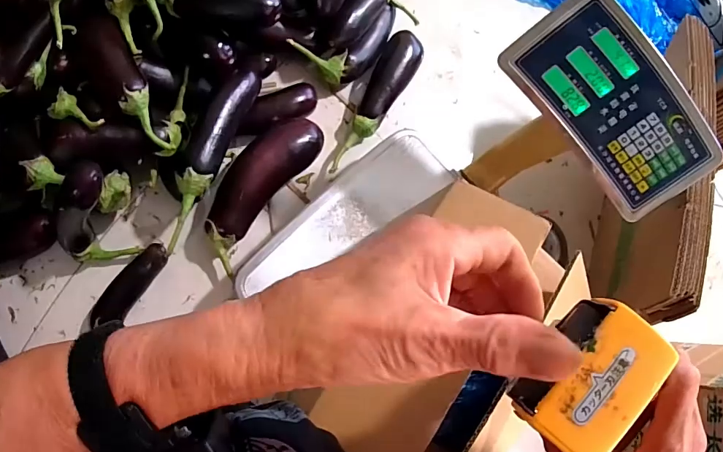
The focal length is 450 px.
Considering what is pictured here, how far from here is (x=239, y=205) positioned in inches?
22.82

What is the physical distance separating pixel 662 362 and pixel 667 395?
41 millimetres

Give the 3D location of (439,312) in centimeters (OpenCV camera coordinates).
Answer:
(3.0, 3.2, 16.6)

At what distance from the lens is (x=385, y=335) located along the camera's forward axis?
15.8 centimetres

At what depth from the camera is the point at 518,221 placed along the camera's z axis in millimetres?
328

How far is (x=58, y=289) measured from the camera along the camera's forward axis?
546mm

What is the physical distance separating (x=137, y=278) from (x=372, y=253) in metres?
0.49

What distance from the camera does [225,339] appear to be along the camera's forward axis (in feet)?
0.52

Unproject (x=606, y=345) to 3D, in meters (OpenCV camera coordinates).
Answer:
(0.097, 0.044, 0.154)

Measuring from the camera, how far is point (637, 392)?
0.470 feet

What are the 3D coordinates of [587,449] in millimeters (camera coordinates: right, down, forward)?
(88, 83, 142)

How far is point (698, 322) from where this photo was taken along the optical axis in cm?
87.0

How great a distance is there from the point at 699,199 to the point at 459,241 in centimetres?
41.5

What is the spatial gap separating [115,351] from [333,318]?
91 millimetres

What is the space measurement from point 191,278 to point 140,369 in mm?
464

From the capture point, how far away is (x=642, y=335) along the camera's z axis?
0.15 meters

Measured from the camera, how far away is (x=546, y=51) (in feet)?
1.38
